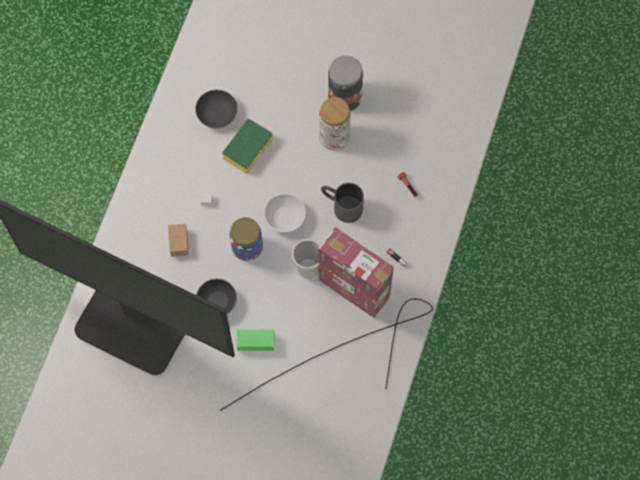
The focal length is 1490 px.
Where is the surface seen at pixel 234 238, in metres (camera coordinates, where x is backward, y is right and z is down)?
(-3.145, -0.181, -0.003)

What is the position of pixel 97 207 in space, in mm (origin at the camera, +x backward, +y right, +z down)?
(-4132, -619, -90)

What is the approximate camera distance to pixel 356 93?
3.280 m

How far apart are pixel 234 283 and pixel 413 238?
15.88 inches

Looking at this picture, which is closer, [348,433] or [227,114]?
[348,433]

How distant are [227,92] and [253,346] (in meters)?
0.599

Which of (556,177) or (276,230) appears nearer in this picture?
(276,230)

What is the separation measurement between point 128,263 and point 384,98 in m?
0.870

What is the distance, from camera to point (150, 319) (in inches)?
125.20

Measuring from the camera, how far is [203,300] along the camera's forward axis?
8.970 feet

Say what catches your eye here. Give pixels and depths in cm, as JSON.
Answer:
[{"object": "monitor", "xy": [134, 293], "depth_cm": 292.5}, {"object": "jar", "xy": [346, 80], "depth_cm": 322.9}]

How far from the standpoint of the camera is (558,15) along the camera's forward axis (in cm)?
433.6

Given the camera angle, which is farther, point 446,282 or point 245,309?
point 446,282

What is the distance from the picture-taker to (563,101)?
4.241 meters

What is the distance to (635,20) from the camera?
14.205 feet

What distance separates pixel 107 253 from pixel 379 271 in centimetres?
57.2

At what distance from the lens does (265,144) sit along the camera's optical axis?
3.300m

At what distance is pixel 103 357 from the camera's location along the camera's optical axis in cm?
316.2
